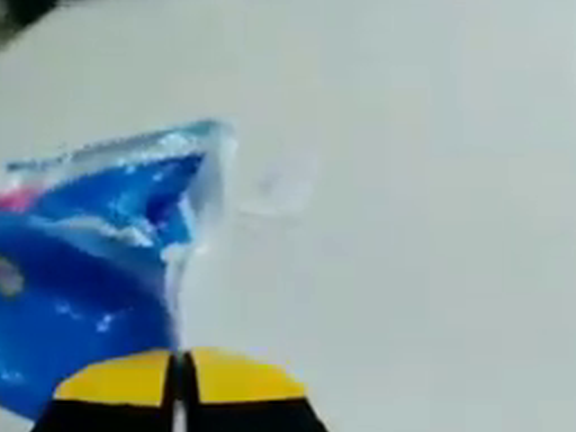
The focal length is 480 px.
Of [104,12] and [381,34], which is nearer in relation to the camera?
[381,34]

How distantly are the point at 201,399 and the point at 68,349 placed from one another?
7.3 centimetres

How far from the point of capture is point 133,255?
0.13m

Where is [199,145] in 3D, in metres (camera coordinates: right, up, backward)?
(-0.029, 0.023, -0.153)

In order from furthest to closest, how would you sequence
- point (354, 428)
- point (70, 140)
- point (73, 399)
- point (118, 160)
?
point (70, 140), point (354, 428), point (118, 160), point (73, 399)

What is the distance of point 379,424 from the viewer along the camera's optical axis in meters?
0.28

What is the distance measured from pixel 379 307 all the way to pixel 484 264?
9.1 cm

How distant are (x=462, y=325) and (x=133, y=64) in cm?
59.9

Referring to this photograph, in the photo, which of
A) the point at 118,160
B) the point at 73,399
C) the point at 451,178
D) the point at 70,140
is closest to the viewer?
the point at 73,399

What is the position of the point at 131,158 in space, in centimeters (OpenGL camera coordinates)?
(-5.4, 2.0, -15.9)

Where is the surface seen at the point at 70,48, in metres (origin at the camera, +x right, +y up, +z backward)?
(-0.398, 0.310, -0.781)

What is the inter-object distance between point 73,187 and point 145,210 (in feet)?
0.12

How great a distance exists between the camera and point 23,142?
1.893 ft

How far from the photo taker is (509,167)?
413 mm

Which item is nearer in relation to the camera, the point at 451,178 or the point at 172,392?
the point at 172,392

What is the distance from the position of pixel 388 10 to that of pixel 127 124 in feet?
1.38

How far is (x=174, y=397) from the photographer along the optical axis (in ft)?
0.33

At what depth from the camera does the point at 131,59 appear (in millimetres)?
693

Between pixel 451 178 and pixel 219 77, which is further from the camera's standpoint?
pixel 219 77

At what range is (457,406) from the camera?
0.929 feet

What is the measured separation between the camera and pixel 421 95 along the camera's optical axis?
1.660 ft

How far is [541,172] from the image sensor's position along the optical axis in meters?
0.40

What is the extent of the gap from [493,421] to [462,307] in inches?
3.59
